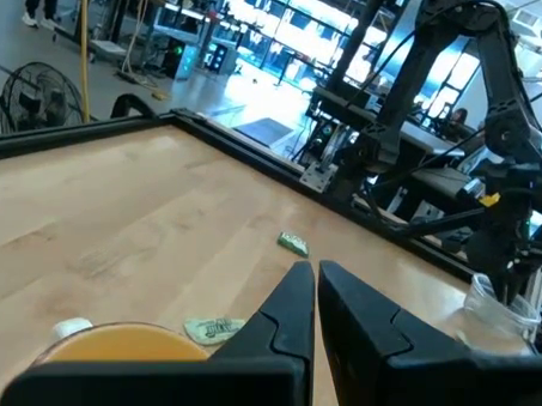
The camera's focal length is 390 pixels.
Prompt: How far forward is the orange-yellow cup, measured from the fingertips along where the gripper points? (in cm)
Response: About 4.3 centimetres along the axis.

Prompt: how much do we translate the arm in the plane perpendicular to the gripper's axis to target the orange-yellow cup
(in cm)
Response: Translate 7.9 centimetres left and 5.9 centimetres down.

